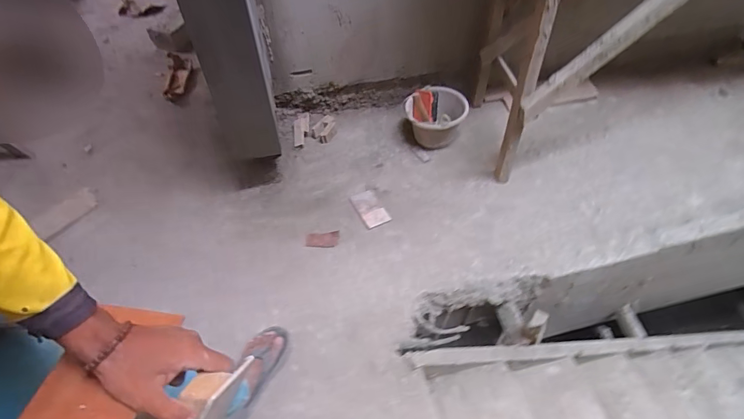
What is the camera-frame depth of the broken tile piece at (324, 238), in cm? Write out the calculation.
Opposite edges: (305, 242), (339, 238)
True size across the view: about 11.6 cm
Apparent size = sqrt((339 - 305)^2 + (242 - 238)^2) = 34 px
Focal length: about 410 px
Distance = focal length * true size / apparent size = 410 * 11.6 / 34 = 139.9 cm
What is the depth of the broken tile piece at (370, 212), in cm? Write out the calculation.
Opposite edges: (359, 192), (380, 225)
True size across the view: about 13.7 cm
Apparent size = sqrt((380 - 359)^2 + (225 - 192)^2) = 39 px
Distance = focal length * true size / apparent size = 410 * 13.7 / 39 = 144.0 cm
